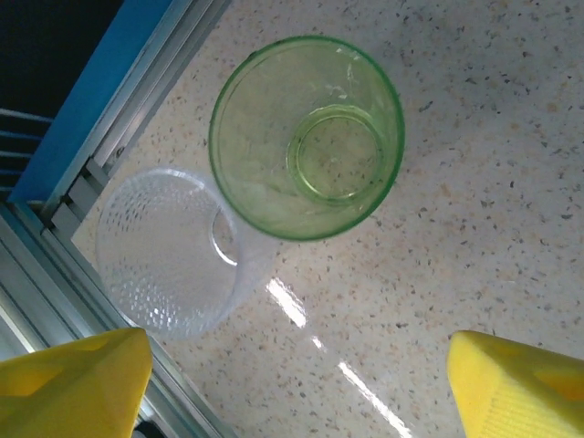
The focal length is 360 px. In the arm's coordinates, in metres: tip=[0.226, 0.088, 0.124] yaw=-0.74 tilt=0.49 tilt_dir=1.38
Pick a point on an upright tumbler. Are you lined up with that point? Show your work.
Upright tumbler: pixel (306, 137)
Going straight down, the gripper lands at: (352, 266)
Error right in the picture ≈ -0.027 m
Error up in the picture ≈ 0.074 m
Picture right, in the arm's axes = (cos(yaw), sin(yaw)) = (cos(-0.74), sin(-0.74)) = (0.738, -0.674)
Picture up, in the arm's axes = (-sin(yaw), cos(yaw)) = (0.674, 0.738)
Move = error right · picture right + error up · picture up = -0.027 · (0.738, -0.674) + 0.074 · (0.674, 0.738) = (0.030, 0.073) m
Target = tip + move = (0.226, 0.088) + (0.030, 0.073) = (0.256, 0.161) m
Length of the move = √(0.030² + 0.073²) = 0.079 m
Lined up (within 0.02 m)? 0.079 ≥ 0.02, so no
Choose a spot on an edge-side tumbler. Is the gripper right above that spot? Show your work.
Edge-side tumbler: pixel (164, 251)
Going straight down, the gripper lands at: (352, 266)
Error right in the picture ≈ -0.097 m
Error up in the picture ≈ 0.010 m
Picture right, in the arm's axes = (cos(yaw), sin(yaw)) = (cos(-0.74), sin(-0.74)) = (0.738, -0.674)
Picture up, in the arm's axes = (-sin(yaw), cos(yaw)) = (0.674, 0.738)
Move = error right · picture right + error up · picture up = -0.097 · (0.738, -0.674) + 0.010 · (0.674, 0.738) = (-0.065, 0.073) m
Target = tip + move = (0.226, 0.088) + (-0.065, 0.073) = (0.161, 0.161) m
Length of the move = √((-0.065)² + 0.073²) = 0.098 m
Lined up (within 0.02 m)? 0.098 ≥ 0.02, so no
